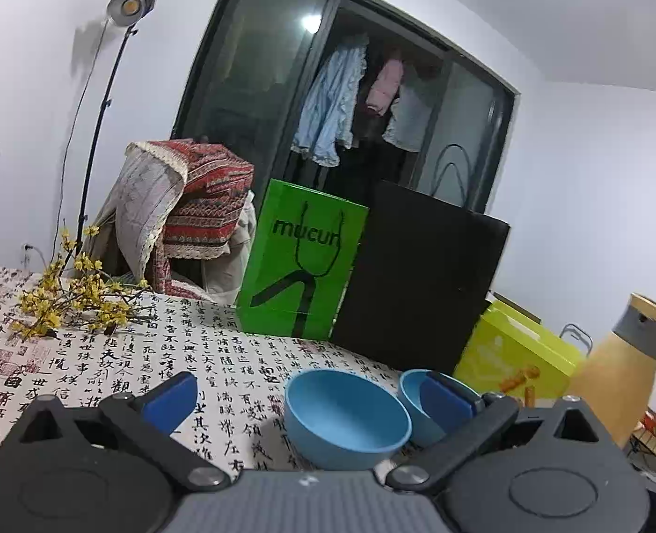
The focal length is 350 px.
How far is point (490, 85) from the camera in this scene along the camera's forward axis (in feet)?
7.986

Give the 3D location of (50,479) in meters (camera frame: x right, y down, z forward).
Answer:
(-0.052, 0.040, 0.041)

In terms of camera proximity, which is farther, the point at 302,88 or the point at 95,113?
the point at 302,88

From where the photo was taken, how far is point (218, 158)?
1116 millimetres

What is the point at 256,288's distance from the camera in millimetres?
614

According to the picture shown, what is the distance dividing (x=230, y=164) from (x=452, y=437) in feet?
3.996

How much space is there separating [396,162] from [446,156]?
2.302 ft

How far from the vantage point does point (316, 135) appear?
104.55 inches

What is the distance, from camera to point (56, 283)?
1.597ft

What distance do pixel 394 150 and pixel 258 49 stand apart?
1699 mm

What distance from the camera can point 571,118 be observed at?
232.8 centimetres

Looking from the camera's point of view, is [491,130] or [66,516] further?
[491,130]

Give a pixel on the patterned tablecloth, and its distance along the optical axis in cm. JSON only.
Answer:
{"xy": [93, 351], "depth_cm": 40.7}

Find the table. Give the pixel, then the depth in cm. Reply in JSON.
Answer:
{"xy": [135, 346], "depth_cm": 46.0}

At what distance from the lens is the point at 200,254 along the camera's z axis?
3.600ft

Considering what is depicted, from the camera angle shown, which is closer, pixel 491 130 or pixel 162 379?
pixel 162 379

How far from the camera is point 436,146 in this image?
2.495 m

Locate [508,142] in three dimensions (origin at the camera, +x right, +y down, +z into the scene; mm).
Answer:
(1545, -1076, 2570)

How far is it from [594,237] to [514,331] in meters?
2.351
